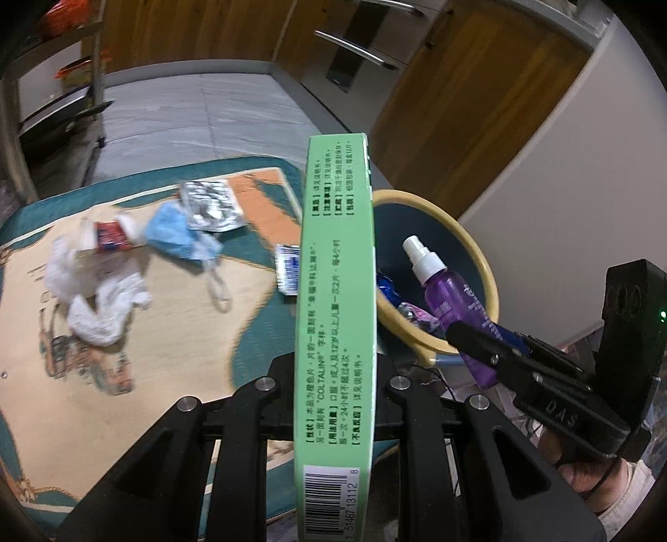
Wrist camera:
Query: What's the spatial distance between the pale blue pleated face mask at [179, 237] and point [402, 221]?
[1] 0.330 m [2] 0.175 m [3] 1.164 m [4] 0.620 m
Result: [1] 0.330 m
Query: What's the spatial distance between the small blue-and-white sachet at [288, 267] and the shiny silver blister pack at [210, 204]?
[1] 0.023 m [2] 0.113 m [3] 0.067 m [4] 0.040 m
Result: [2] 0.113 m
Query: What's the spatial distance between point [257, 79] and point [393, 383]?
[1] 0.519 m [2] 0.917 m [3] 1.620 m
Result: [3] 1.620 m
